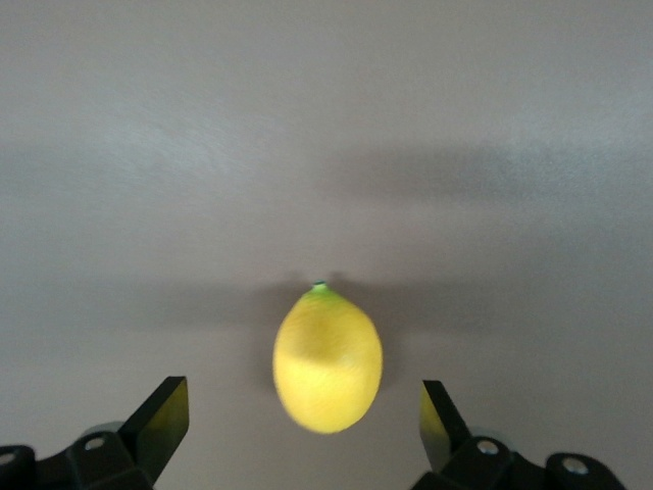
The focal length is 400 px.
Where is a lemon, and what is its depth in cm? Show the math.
Pixel: (328, 361)
Edge pixels: (288, 414), (363, 313)
Size in pixels = √((363 − 288)² + (414 − 313)²) = 126 px
Physical size ≈ 7.3 cm
Distance = focal length × physical size ÷ size in pixels = 400 × 7.3 ÷ 126 = 23.2 cm
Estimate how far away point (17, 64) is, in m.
0.24
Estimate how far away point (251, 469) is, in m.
0.30
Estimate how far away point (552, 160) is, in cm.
24.9
